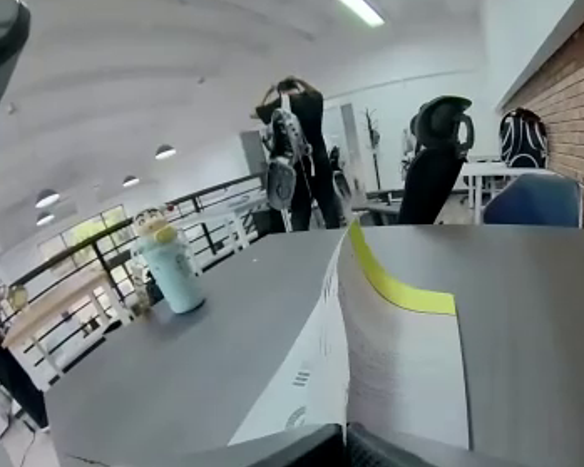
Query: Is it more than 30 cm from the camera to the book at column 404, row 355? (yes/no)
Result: No.
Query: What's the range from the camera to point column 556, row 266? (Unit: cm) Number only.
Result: 27.6
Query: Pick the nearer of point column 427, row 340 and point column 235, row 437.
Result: point column 235, row 437
